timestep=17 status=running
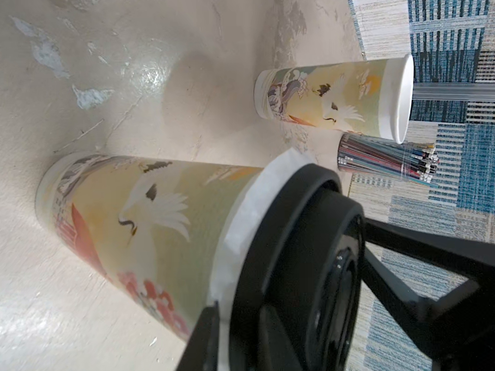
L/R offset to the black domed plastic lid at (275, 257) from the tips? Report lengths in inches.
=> 0.4 inches to the right
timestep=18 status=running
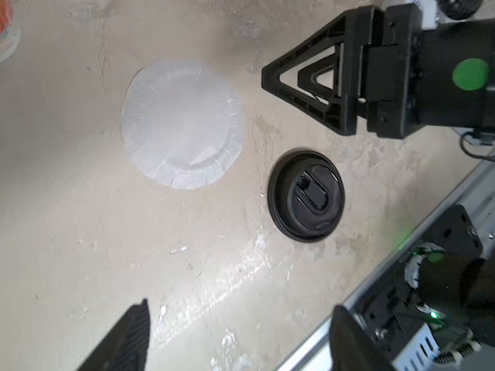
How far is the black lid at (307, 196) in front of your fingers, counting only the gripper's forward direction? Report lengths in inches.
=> 7.8 inches
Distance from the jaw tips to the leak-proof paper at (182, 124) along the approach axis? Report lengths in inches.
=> 8.1 inches
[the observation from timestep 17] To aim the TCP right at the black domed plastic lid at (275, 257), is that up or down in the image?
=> up
